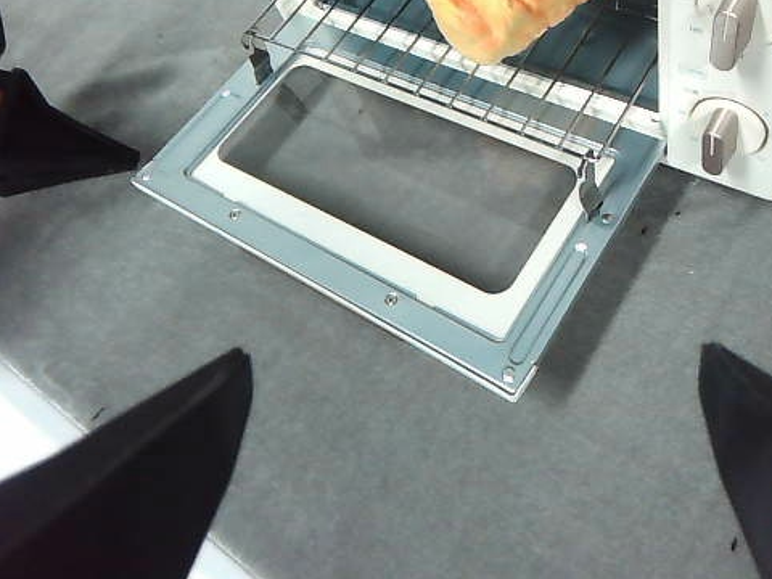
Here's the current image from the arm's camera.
Question: If the robot grabbed at the view's centre and missed the dark wedge at [29, 140], which way should the next attempt move, right or left?
a: right
b: left
Answer: b: left

Question: Would lifting the dark wedge at [29, 140] straight up in the picture leave it on the right side of the image?
a: no
b: yes
Answer: a: no

